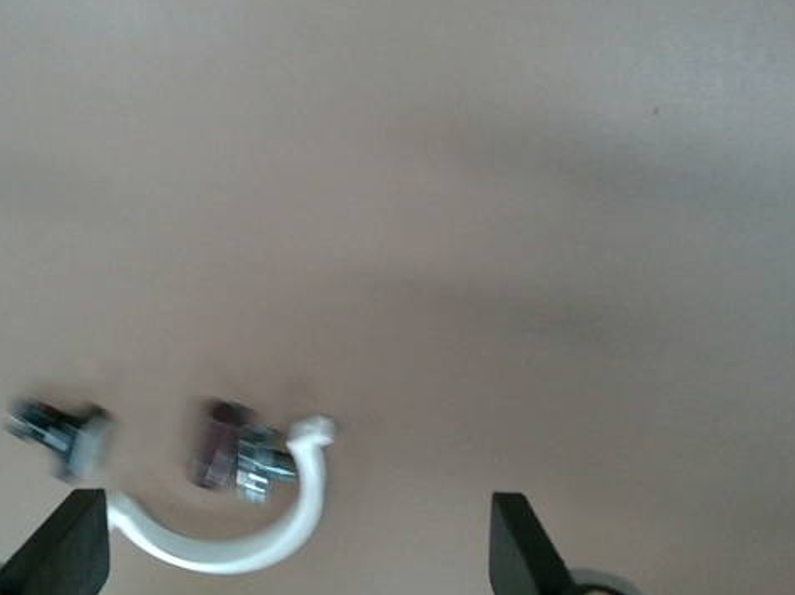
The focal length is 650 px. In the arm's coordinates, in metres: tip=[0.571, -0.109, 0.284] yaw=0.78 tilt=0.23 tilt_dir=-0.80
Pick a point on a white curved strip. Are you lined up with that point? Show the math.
White curved strip: at (254, 552)
Spot straight below the gripper: (323, 242)
Gap right in the picture ≈ -0.062 m
Gap up in the picture ≈ -0.252 m
Picture right, in the arm's axes = (cos(yaw), sin(yaw)) = (cos(0.78), sin(0.78)) = (0.711, 0.703)
Picture up, in the arm's axes = (-sin(yaw), cos(yaw)) = (-0.703, 0.711)
Move = gap right * picture right + gap up * picture up = -0.062 * (0.711, 0.703) + (-0.252) * (-0.703, 0.711) = (0.133, -0.223) m
Target = tip + move = (0.571, -0.109) + (0.133, -0.223) = (0.704, -0.332) m
Length of the move = sqrt(0.133^2 + (-0.223)^2) = 0.260 m
Lined up (within 0.02 m)? 0.260 >= 0.02, so no
